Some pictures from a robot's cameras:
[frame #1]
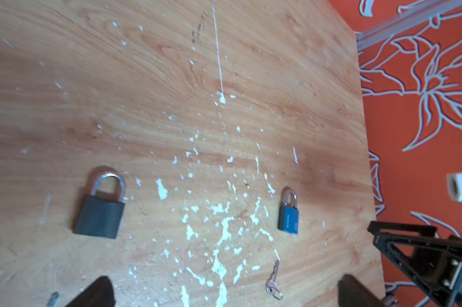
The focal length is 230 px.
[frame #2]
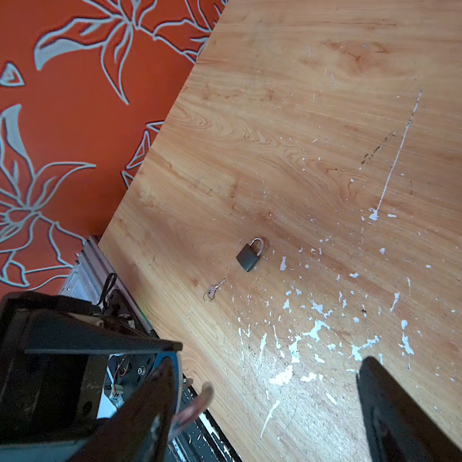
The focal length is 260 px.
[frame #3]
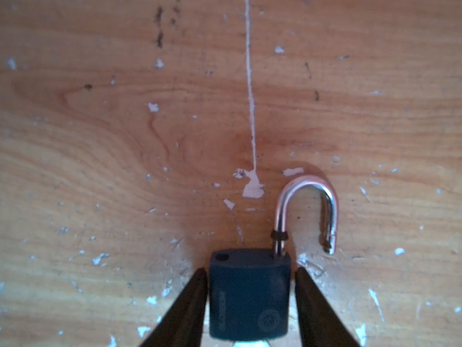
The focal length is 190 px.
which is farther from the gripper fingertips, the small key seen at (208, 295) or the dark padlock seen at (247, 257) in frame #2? the small key
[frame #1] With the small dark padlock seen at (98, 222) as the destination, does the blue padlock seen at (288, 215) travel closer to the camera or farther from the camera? closer
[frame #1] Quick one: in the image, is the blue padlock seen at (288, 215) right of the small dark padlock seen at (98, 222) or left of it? right
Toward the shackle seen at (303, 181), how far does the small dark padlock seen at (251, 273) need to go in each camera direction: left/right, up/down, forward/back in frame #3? right by 2.5 cm / up by 3.7 cm / forward by 0.8 cm
